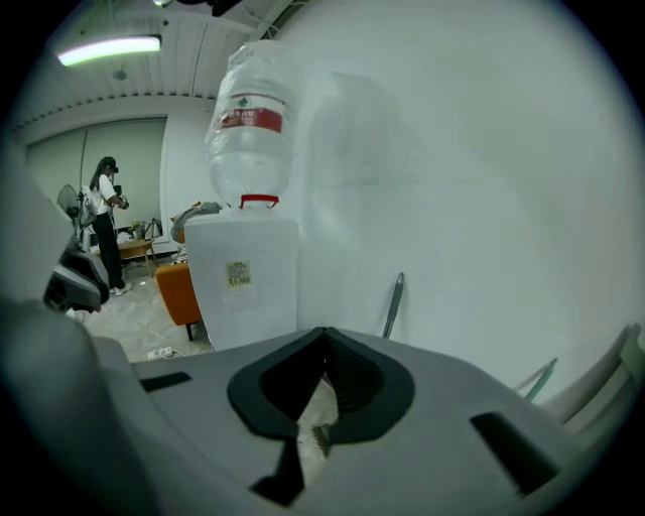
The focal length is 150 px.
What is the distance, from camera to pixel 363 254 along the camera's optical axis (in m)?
0.44

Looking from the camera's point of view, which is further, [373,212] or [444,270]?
[373,212]

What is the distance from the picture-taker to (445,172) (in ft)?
0.80

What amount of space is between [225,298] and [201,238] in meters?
0.17

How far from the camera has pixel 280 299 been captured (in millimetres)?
441

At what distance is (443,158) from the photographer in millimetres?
238

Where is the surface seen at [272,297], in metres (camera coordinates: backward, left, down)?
(-0.425, 0.146, 0.124)

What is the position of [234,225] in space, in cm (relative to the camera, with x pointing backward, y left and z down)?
(-31.7, 20.2, -6.9)

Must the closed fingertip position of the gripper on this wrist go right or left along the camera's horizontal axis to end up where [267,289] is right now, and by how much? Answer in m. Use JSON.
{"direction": "left", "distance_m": 0.148}

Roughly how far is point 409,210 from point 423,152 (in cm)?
13.7

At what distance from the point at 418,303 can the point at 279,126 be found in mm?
573

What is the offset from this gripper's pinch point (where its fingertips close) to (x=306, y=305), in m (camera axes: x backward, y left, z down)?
(-0.605, 0.069, 0.189)

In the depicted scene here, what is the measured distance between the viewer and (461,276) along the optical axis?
25.5cm

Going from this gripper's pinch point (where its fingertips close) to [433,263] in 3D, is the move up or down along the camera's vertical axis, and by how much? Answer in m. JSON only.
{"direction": "up", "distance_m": 0.035}

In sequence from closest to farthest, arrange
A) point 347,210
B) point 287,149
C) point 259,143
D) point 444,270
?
point 444,270, point 259,143, point 287,149, point 347,210

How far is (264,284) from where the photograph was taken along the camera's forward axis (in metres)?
0.40

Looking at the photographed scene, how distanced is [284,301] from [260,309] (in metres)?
0.08

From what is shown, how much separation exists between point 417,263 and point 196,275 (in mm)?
532

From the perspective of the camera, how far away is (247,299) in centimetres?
39.0

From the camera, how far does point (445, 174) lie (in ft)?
0.80

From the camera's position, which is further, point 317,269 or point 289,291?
point 317,269

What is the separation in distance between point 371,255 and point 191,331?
1.34m

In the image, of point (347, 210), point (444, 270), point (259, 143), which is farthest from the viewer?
point (347, 210)

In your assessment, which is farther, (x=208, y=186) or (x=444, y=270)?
(x=208, y=186)

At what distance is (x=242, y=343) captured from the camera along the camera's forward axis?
1.383 feet

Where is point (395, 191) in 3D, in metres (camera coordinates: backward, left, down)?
(-0.336, -0.177, -0.155)

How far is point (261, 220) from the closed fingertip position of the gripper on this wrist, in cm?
31.0
